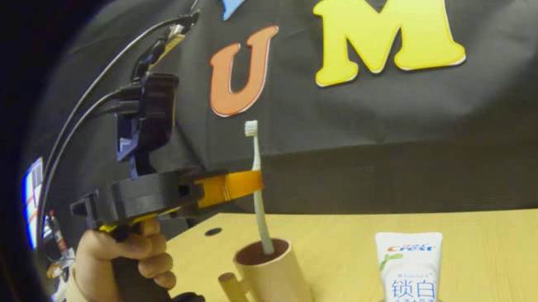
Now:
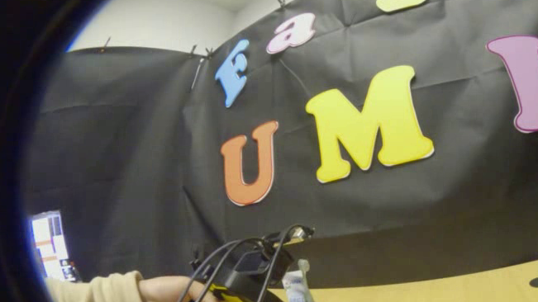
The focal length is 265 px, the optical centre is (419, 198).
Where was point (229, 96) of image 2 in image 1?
[228, 10]
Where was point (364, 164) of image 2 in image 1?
[375, 66]
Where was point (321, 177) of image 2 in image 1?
[320, 81]
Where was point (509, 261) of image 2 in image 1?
[535, 203]
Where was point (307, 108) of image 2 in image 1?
[315, 10]
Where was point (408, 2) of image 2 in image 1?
out of view
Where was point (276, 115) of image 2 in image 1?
[278, 20]
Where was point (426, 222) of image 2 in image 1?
[444, 142]
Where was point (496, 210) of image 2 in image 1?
[529, 140]
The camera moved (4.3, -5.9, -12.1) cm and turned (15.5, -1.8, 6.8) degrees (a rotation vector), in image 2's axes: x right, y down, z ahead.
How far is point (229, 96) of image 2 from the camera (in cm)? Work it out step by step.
In image 1: (228, 10)
Lens distortion: too large to triangulate
Depth by eye ≈ 86.9 cm
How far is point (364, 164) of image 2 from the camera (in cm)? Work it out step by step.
In image 1: (375, 66)
Lens distortion: too large to triangulate
Depth by eye ≈ 71.4 cm
